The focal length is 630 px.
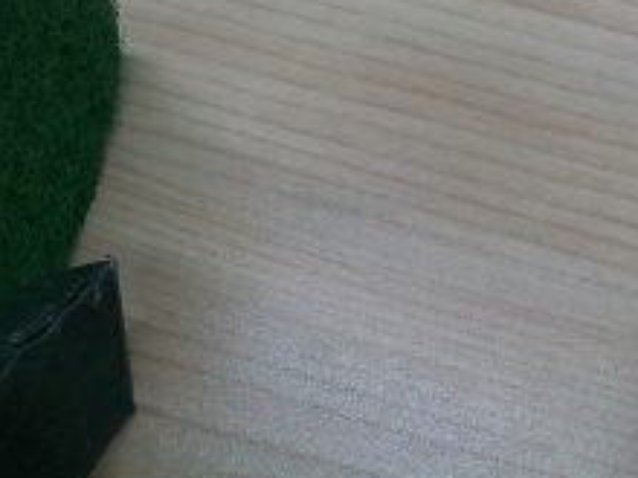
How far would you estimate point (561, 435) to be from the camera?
9.0 cm

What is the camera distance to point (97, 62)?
0.366ft

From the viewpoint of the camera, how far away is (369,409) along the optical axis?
9.4 centimetres

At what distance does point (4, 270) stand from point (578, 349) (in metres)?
0.082

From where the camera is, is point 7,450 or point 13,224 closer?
point 7,450

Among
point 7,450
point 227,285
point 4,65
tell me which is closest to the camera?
point 7,450

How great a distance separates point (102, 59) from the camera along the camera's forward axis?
0.371 feet

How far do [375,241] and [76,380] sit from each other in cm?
5.3

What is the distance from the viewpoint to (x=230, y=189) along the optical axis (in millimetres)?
114

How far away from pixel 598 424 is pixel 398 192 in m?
0.050

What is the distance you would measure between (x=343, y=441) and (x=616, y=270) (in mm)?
52

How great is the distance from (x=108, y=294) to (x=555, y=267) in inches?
2.70

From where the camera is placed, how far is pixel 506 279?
10.2 centimetres

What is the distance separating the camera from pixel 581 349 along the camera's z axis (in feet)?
0.312

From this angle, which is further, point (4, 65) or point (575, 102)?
point (575, 102)

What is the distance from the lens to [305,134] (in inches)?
4.66

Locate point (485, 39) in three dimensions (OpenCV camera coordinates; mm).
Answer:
(34, -41, 126)

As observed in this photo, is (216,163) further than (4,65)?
Yes

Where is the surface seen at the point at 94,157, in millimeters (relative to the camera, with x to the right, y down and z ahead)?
(-39, -14, 114)

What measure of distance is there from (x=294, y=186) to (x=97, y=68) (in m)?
0.039

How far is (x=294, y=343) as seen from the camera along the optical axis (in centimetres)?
10.0

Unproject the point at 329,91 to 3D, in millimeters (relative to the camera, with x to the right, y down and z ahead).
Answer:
(2, -29, 123)

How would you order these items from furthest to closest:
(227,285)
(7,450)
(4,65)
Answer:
(227,285) → (4,65) → (7,450)
